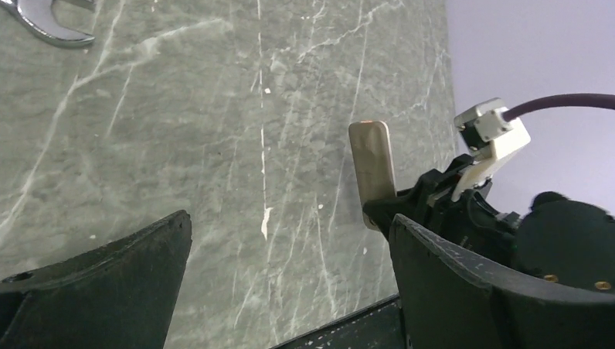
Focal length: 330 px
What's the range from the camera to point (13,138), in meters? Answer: 0.193 meters.
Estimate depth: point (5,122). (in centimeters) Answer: 19.1 centimeters.
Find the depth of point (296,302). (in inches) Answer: 13.6 inches.
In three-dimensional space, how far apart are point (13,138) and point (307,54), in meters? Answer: 0.299 meters.
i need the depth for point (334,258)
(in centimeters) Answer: 40.0 centimeters.
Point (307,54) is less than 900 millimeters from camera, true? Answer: Yes.
